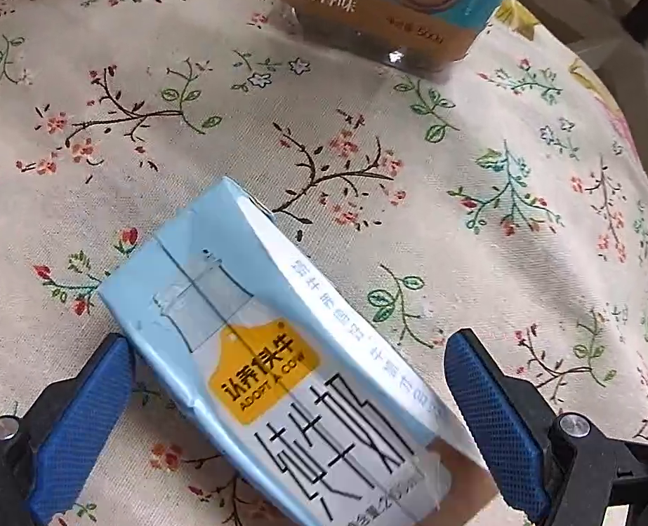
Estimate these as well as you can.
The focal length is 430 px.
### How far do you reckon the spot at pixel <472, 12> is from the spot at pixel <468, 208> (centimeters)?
7.9

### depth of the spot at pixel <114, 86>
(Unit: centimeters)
15.0

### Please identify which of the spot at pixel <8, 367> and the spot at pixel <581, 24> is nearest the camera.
spot at pixel <8, 367>

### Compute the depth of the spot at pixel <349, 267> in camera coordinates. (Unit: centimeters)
15.0

